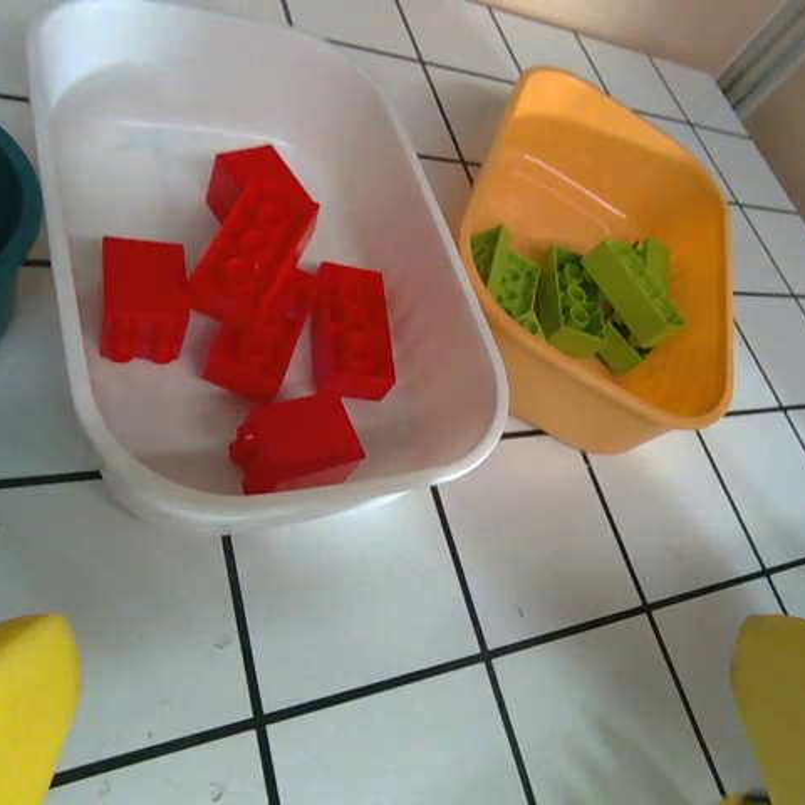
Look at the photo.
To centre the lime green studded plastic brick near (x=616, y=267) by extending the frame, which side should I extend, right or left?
right
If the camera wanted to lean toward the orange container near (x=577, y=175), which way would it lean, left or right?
right
